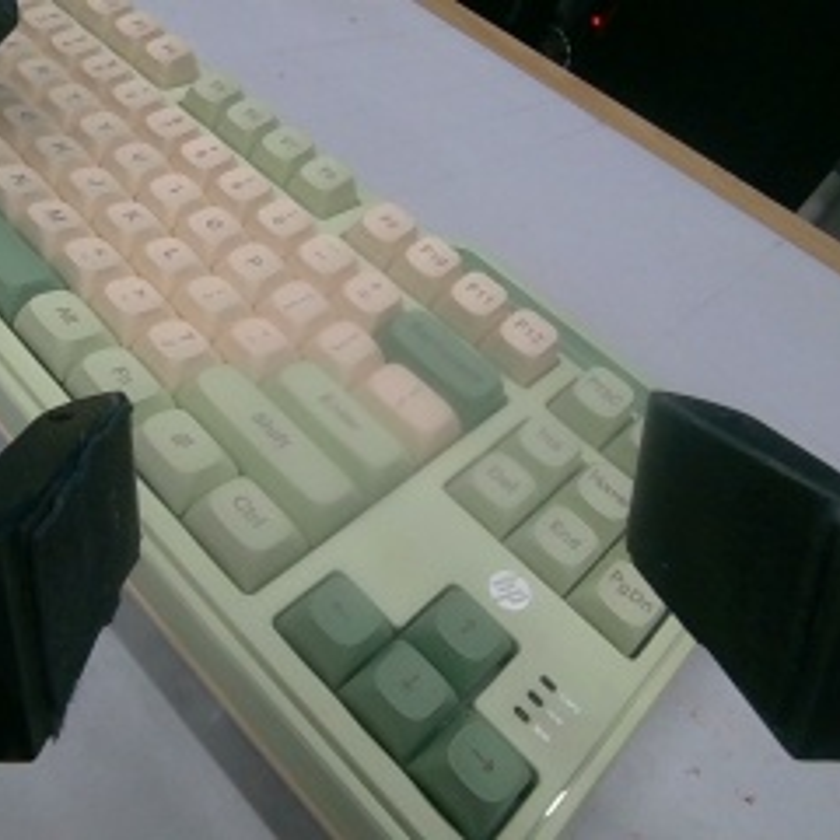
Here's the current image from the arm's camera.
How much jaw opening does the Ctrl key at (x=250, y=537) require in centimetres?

2.3 cm

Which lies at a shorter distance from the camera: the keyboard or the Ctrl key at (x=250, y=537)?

the Ctrl key

